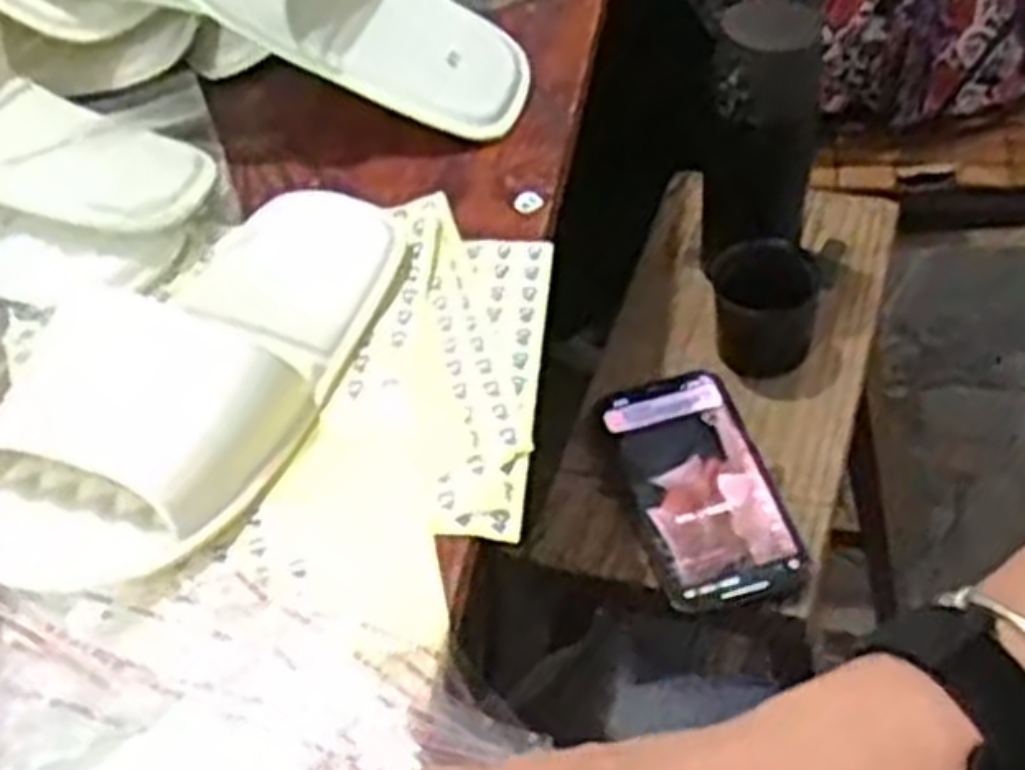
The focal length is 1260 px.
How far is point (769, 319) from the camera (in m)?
0.730
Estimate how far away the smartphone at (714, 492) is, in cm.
69.8
